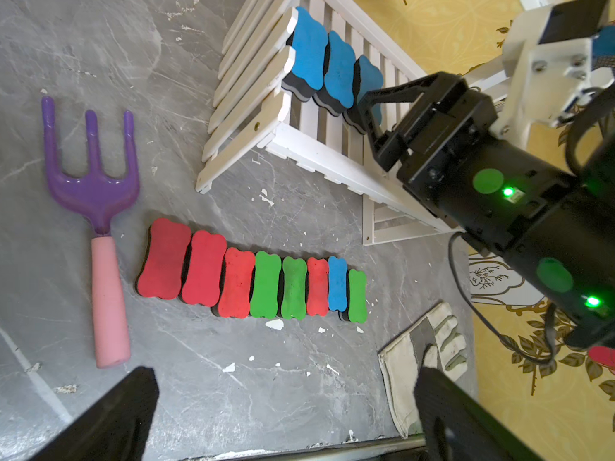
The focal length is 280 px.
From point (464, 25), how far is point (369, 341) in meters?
0.653

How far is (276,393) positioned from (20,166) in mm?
330

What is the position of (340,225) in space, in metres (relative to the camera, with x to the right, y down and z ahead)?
(0.050, -0.008, 0.451)

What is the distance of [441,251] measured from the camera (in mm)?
652

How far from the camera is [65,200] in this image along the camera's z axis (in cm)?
21.8

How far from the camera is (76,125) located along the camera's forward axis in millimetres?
238

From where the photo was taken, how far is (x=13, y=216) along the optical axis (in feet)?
0.660

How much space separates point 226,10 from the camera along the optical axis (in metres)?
0.375

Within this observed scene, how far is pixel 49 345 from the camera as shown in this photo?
20.4 centimetres

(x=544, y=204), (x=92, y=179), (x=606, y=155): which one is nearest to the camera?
(x=606, y=155)

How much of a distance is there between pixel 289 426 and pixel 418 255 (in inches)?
15.37

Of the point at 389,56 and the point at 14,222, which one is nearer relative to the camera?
the point at 14,222

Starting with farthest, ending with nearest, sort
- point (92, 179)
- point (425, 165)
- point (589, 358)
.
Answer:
point (589, 358)
point (92, 179)
point (425, 165)

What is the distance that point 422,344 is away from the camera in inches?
20.73

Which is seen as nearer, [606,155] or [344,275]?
[606,155]

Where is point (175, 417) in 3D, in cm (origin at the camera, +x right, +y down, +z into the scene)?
(-12.7, 16.7, 25.5)

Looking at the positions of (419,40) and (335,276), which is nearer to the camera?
(335,276)

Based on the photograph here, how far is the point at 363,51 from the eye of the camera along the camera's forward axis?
343mm

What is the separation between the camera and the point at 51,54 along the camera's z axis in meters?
0.234

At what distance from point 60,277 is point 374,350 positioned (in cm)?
41.8

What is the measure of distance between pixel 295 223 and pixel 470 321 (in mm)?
525

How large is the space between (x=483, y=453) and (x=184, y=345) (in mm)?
269

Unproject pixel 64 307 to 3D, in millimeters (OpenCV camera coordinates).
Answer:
(-204, 61, 213)
